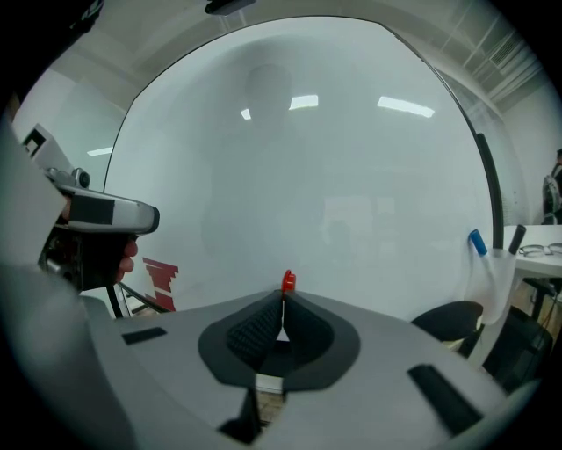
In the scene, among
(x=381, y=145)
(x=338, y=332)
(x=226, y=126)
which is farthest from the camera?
(x=226, y=126)

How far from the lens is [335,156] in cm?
16.5

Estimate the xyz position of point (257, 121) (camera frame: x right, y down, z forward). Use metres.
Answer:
(-0.040, -0.168, 0.181)

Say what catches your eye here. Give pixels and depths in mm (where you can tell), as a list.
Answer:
- magnet [287,282]
- whiteboard [307,177]: 172 mm

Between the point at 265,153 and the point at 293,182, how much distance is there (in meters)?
0.062

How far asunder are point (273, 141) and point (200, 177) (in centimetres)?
13.4

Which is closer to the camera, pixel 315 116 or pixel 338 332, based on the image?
pixel 338 332

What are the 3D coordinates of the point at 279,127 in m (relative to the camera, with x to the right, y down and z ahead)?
(-0.004, -0.151, 0.176)

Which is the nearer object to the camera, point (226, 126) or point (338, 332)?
point (338, 332)

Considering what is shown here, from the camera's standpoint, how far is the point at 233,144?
0.187 m

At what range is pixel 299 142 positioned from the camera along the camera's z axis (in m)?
0.172

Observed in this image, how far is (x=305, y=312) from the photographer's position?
7.5 cm

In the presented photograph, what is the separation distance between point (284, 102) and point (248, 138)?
0.291 ft

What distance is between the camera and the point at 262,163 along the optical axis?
181mm

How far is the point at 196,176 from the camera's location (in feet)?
0.648

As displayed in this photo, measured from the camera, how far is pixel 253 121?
0.182 metres

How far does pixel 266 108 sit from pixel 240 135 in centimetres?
6.6

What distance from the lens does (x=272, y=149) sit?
178 millimetres
